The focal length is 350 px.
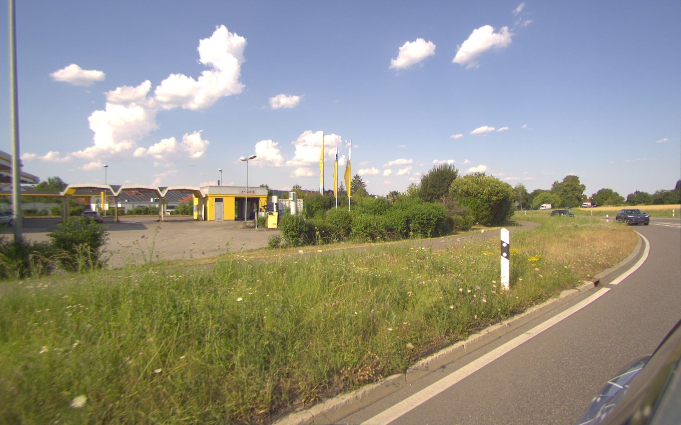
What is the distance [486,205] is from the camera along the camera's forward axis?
2685 centimetres

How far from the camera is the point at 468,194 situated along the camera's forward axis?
27.4m

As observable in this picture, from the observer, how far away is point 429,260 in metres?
6.77

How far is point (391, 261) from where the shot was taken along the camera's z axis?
7.51m

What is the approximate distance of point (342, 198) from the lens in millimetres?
79383

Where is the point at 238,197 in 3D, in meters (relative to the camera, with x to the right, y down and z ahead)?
(-13.11, -1.49, 47.28)

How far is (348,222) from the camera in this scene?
15.9m

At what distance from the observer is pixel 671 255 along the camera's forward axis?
11.4 metres

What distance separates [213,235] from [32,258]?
16.3 meters

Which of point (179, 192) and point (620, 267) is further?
point (179, 192)

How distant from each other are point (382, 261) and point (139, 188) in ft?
147

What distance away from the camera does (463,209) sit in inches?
924

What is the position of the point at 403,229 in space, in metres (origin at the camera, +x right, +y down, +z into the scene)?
(3.28, 1.00, 17.15)

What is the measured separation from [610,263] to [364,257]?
21.4ft

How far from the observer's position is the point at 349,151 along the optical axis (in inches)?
1580

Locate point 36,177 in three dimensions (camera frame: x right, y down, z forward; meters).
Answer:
(-41.95, -4.18, 49.37)

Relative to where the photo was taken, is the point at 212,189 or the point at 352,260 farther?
the point at 212,189

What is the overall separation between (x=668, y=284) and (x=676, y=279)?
34.2 inches

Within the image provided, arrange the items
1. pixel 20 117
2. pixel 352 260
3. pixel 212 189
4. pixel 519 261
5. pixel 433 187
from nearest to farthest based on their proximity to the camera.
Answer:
pixel 352 260, pixel 519 261, pixel 20 117, pixel 212 189, pixel 433 187

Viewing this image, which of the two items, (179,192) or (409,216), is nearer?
(409,216)

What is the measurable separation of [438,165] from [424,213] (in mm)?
46408

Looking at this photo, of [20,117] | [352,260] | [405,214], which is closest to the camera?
[352,260]

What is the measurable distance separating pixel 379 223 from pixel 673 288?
1028 cm
